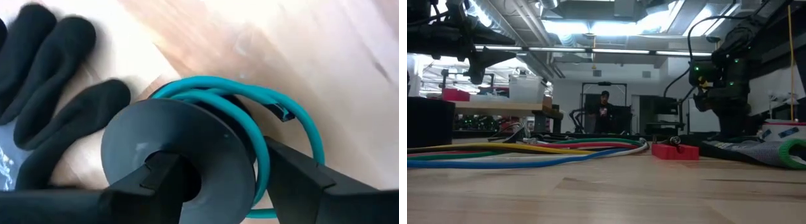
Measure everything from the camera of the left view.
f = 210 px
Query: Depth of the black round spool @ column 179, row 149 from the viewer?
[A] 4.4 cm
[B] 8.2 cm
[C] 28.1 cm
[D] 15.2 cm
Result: [B]
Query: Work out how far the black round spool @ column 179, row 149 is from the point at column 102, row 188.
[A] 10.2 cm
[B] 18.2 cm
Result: [A]
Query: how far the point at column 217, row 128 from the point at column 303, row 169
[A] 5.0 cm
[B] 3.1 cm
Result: [B]
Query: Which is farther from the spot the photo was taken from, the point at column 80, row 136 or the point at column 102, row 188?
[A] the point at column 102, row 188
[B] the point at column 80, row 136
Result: [A]
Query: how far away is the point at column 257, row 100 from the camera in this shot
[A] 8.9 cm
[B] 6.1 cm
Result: [A]
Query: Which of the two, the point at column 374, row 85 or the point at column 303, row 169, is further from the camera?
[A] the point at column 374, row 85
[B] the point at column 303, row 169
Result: [A]
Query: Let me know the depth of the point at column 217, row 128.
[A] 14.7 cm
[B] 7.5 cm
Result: [B]
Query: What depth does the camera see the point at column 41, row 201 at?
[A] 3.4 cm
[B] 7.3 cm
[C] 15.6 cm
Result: [A]
